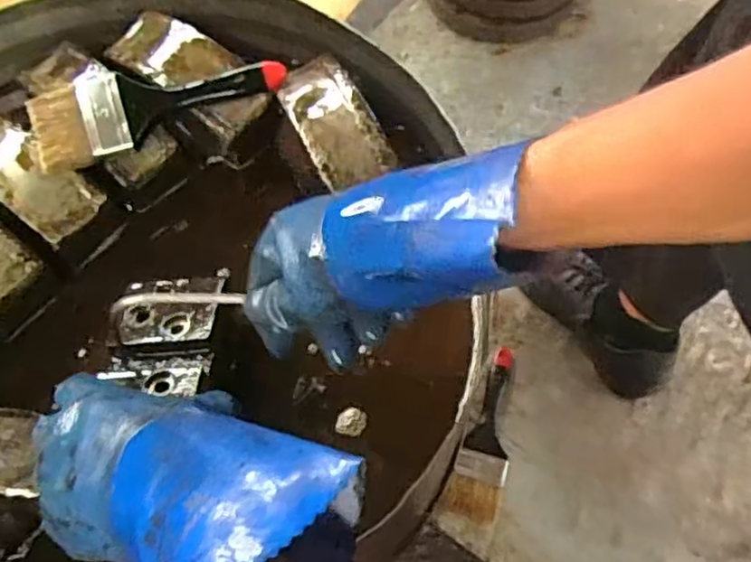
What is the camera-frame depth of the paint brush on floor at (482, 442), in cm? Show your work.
Opposite edges: (511, 352), (464, 516)
Actual size parallel to the image plane ≈ 19.8 cm
Size in pixels = sqrt((511 - 464)^2 + (516 - 352)^2) = 171 px
Focal length ≈ 690 px
Depth = focal length * actual size / size in pixels = 690 * 19.8 / 171 = 79.9 cm
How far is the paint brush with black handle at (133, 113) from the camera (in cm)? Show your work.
Opposite edges: (38, 156), (287, 68)
Actual size parallel to the image plane ≈ 21.6 cm
Size in pixels = sqrt((287 - 38)^2 + (156 - 68)^2) = 264 px
Depth = focal length * actual size / size in pixels = 690 * 21.6 / 264 = 56.5 cm
